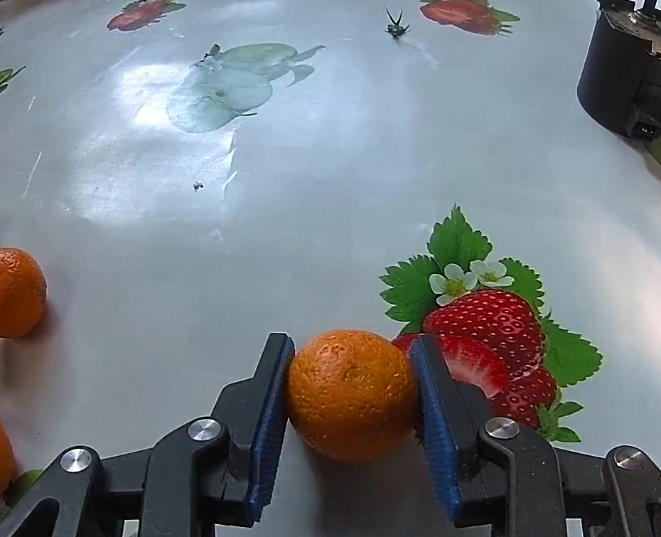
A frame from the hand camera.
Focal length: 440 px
Where along the depth axis is the surface at (336, 359), counting from the camera? In cm, please.

10.1

Estimate depth: the surface at (401, 101). In cm, please.

20.7

Check which of the surface at (568, 363) and the surface at (596, 82) is farther from the camera.

surface at (596, 82)

I need to know which is nearer the camera, the surface at (589, 67) or the surface at (512, 354).

surface at (512, 354)

